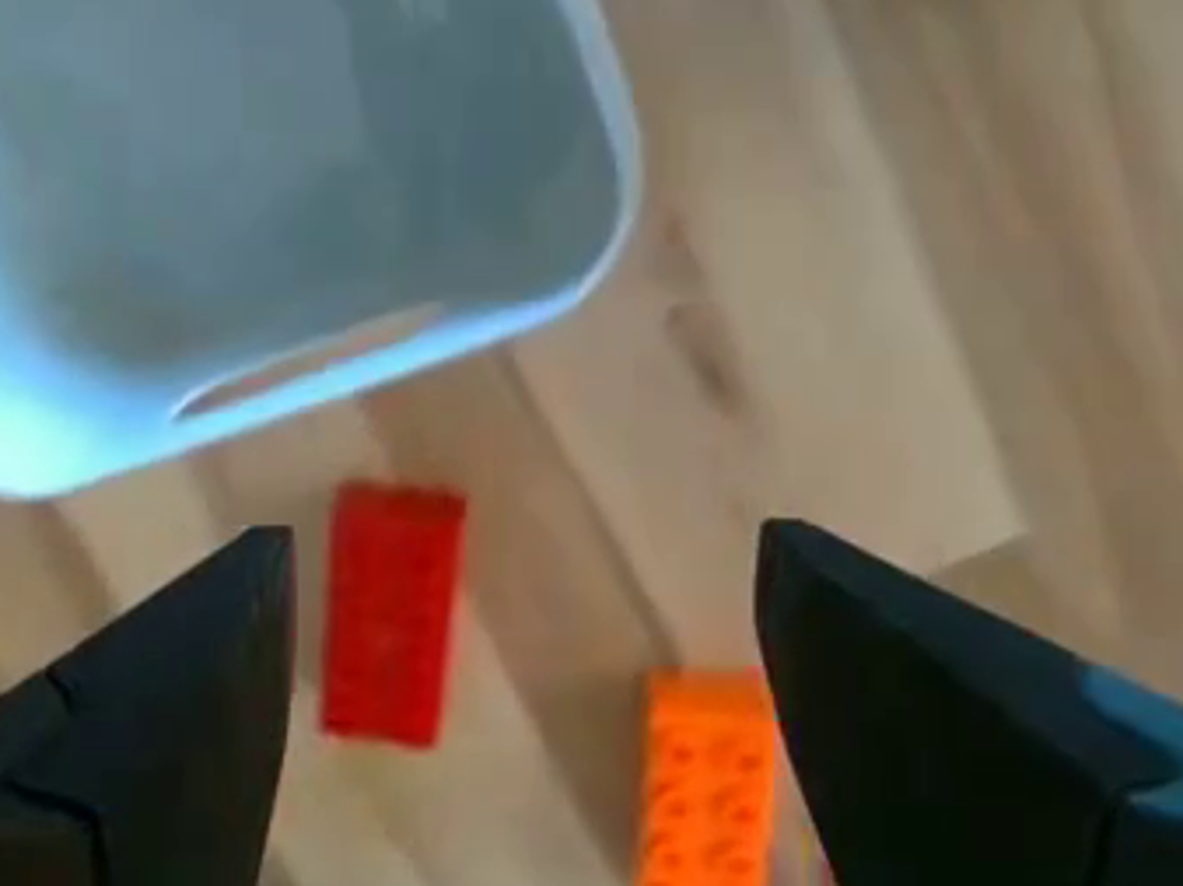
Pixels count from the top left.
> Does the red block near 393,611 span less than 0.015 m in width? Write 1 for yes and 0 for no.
0
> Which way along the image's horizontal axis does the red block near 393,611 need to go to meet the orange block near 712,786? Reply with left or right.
right
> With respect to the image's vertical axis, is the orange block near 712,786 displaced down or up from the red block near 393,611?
down
